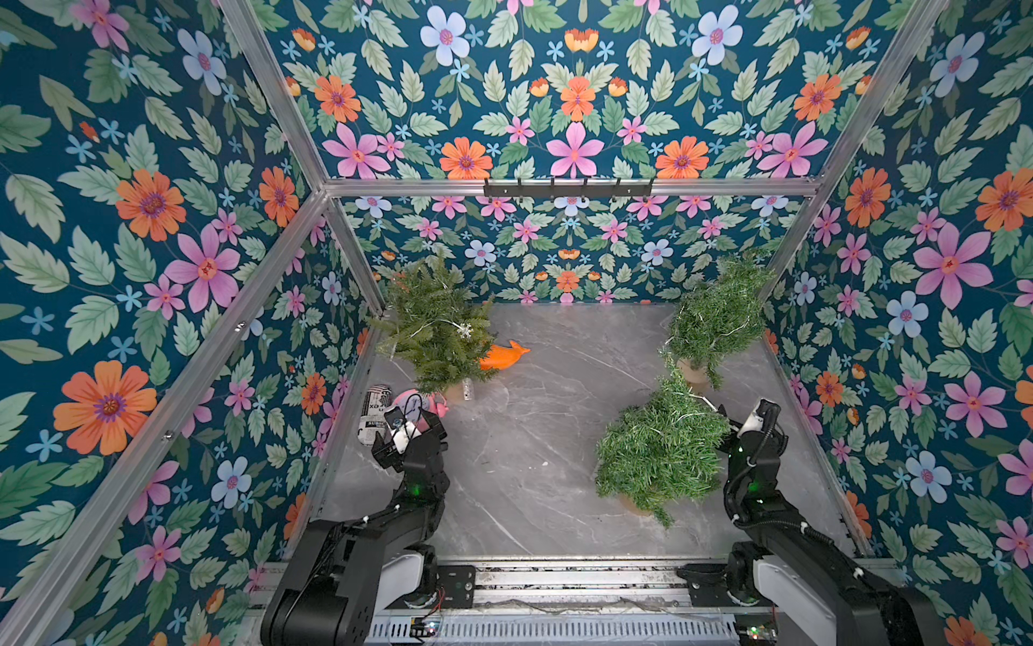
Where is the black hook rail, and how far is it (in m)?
(489, 190), 0.933 m
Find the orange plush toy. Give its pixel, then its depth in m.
(499, 357), 1.060 m
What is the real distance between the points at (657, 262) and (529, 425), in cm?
59.8
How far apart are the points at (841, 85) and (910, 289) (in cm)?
43.0
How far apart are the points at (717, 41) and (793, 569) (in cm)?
91.8
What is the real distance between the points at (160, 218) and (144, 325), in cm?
15.9
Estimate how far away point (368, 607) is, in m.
0.444
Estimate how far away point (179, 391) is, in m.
0.579
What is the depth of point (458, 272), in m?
1.172
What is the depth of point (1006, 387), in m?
0.590
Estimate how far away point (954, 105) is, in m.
0.662
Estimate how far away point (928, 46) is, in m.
0.706
